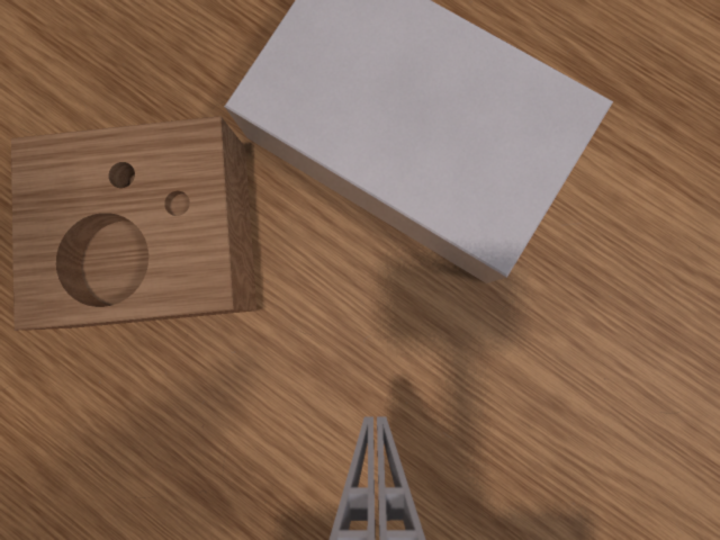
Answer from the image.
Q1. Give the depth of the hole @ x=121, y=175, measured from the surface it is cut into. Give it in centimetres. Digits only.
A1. 1.5

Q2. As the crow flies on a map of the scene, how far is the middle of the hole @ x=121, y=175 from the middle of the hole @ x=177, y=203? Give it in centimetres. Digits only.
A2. 2.8

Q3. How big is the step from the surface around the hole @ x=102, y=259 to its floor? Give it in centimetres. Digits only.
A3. 1.7

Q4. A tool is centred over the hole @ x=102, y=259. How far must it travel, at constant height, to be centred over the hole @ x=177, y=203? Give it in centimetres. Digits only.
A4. 3.9

